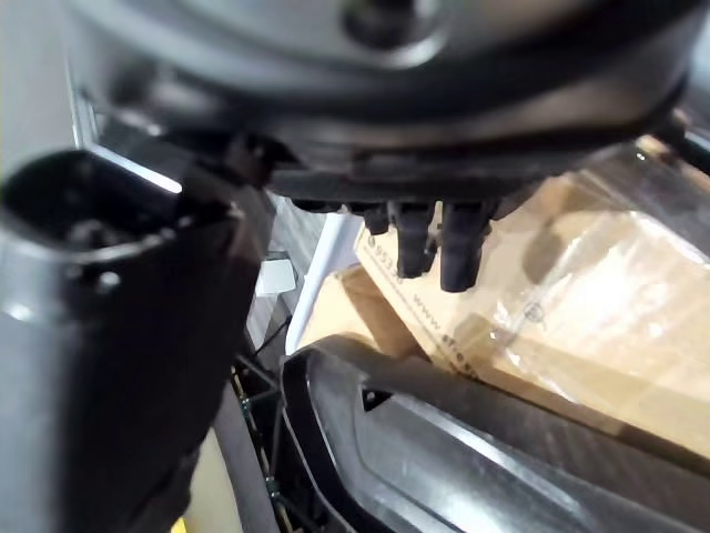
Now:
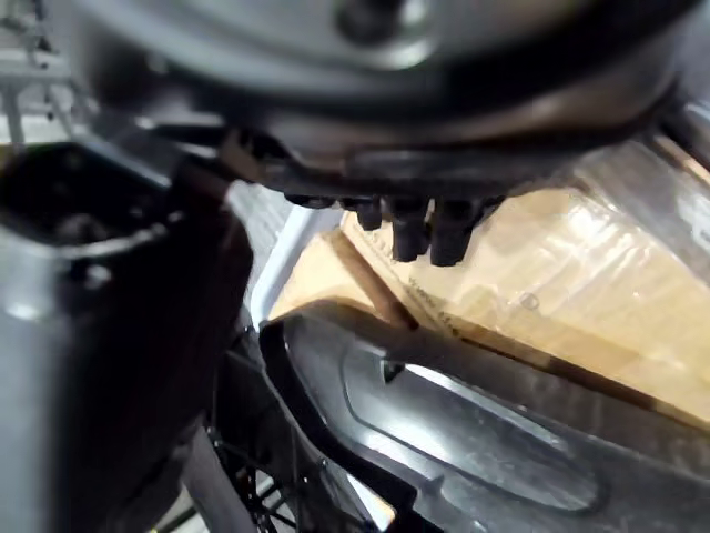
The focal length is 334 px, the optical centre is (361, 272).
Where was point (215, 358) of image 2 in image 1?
on the gripper
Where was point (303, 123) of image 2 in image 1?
on the gripper
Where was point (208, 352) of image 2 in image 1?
on the gripper
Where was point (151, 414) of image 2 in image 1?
on the gripper
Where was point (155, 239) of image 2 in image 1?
on the gripper
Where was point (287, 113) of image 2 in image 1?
on the gripper
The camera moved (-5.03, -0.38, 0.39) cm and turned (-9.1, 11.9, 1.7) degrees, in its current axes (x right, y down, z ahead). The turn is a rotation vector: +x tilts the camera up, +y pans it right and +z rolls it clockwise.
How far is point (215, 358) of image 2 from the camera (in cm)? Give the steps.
In image 1: it moves with the camera, so can't triangulate
Depth ≈ 8.1 cm
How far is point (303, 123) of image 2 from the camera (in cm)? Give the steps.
In image 1: it moves with the camera, so can't triangulate
Depth ≈ 5.4 cm
